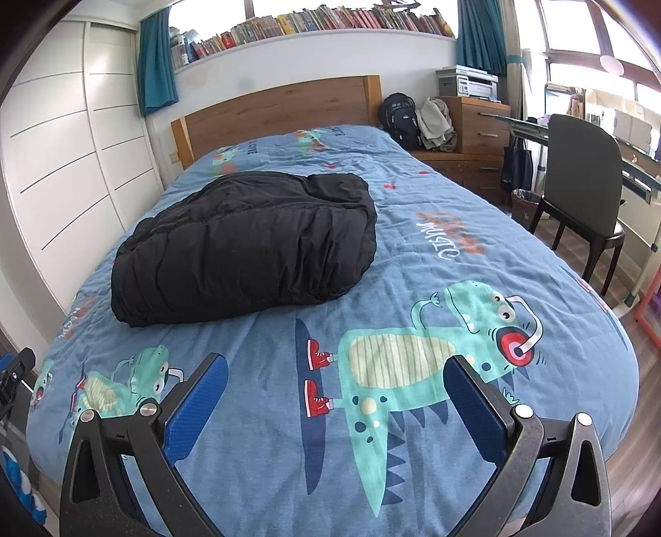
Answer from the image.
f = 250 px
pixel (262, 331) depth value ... 37.0 centimeters.
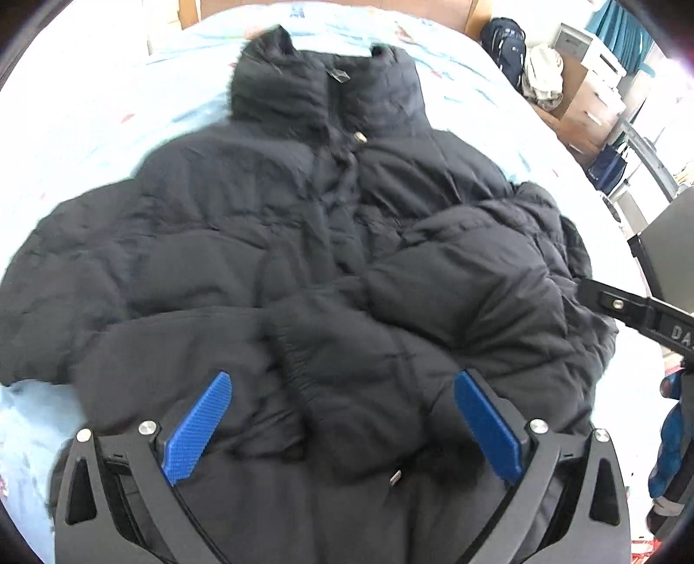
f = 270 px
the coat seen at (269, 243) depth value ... 19.9 centimeters.
